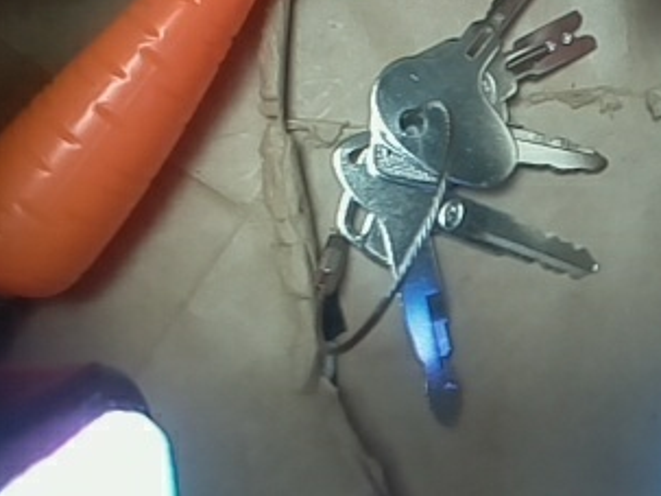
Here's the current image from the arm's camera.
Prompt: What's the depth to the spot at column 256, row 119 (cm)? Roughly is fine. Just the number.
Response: 16

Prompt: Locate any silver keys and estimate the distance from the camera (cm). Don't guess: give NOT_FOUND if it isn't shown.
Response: column 448, row 164, 15 centimeters

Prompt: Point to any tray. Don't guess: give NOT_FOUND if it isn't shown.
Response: NOT_FOUND

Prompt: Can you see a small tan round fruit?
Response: no

